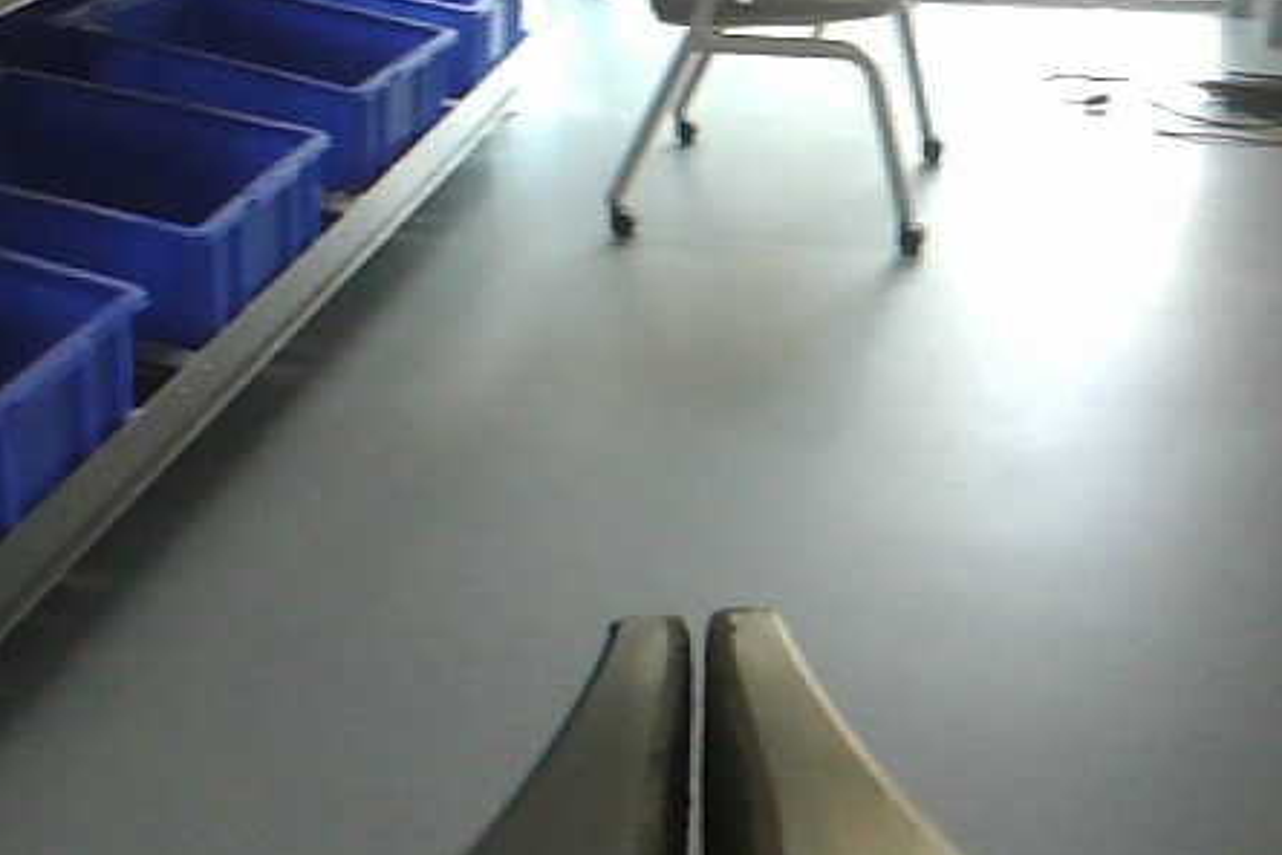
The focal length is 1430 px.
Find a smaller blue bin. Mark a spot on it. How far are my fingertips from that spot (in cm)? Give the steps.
Where the fingertips would meet: at (689, 716), depth ≈ 12.0 cm
Smaller blue bin: at (232, 30), depth ≈ 246.0 cm
Forward = object depth - fingertip depth = 246.0 - 12.0 = 234.0 cm
Right of the fingertips ≈ -77.9 cm
Down from the fingertips ≈ -59.3 cm
Total distance = sqrt(forward^2 + right^2 + down^2) = sqrt(234.0^2 + (-77.9)^2 + (-59.3)^2) = 253.7 cm
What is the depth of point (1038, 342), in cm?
216.3
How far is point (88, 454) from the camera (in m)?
1.553
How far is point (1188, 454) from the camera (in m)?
1.874
